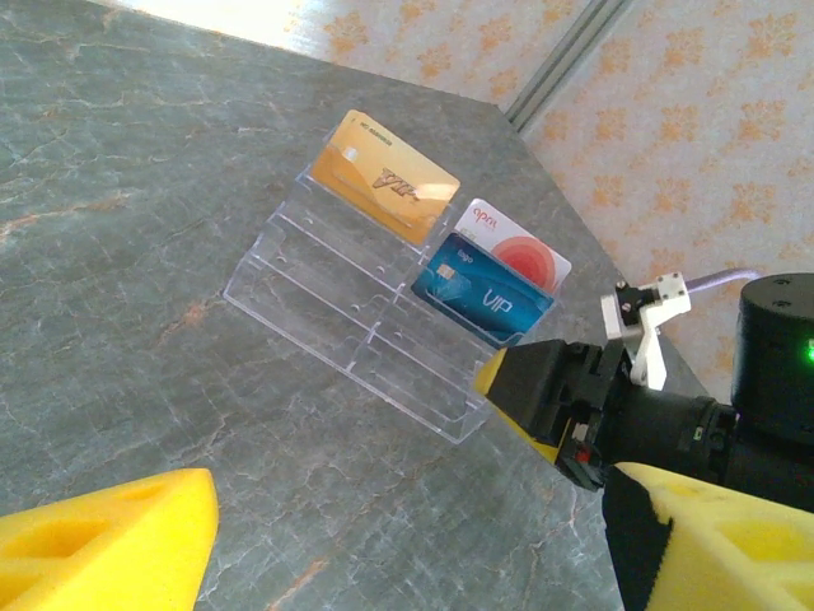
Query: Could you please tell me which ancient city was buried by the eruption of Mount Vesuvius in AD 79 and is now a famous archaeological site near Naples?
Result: That city was Pompeii.
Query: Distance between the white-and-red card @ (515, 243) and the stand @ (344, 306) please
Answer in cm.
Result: About 13.6cm.
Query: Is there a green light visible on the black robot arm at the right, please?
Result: Yes, a small green light is visible on it near the right edge.
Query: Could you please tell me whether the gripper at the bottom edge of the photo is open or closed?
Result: The gripper is open, with its two yellow fingers spread well apart.
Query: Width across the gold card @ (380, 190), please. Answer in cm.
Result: About 5.5cm.
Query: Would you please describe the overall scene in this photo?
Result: A clear plastic rack with several compartments sits on a dark, marble-patterned surface and has some plastic cards in it. A black robot arm with a yellow-tipped gripper reaches in from the right, while yellow gripper fingers show at the bottom corners. Behind the surface is a pale covering with an orange floral pattern.
